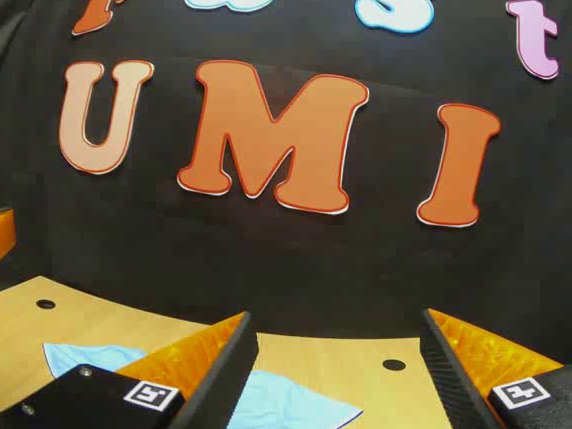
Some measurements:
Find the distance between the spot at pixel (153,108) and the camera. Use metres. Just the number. 0.609
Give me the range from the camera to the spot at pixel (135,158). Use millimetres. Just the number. 629
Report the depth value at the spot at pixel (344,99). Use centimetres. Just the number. 58.2
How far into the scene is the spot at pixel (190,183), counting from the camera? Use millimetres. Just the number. 624
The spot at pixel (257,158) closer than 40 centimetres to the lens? no
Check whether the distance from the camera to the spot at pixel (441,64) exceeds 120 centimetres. no
